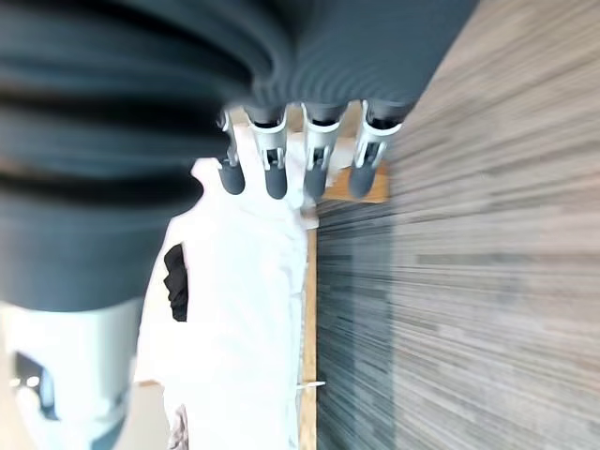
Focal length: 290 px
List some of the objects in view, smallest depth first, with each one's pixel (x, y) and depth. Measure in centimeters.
white cloth: [233, 367]; 79.0 cm
black cloth: [175, 280]; 99.1 cm

